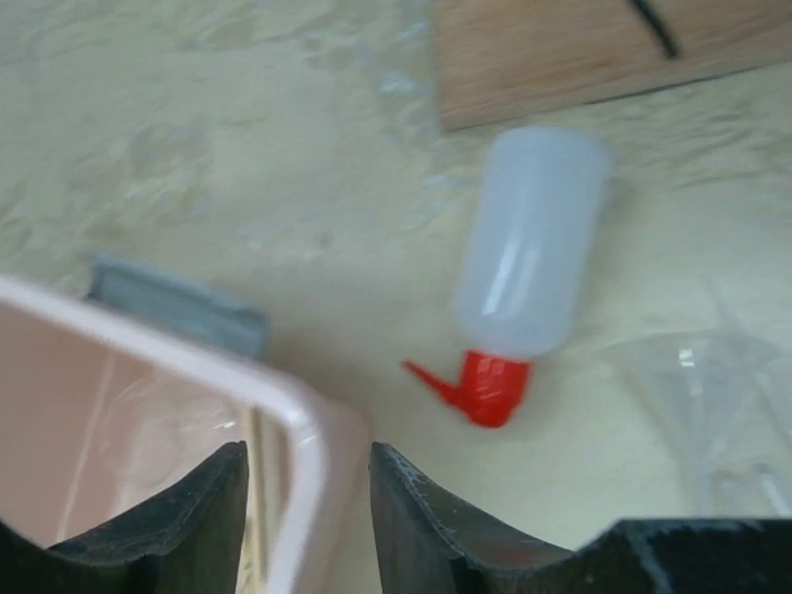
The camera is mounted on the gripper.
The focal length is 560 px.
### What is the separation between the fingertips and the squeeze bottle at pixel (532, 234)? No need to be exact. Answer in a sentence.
The distance from the fingertips to the squeeze bottle at pixel (532, 234) is 18 centimeters.

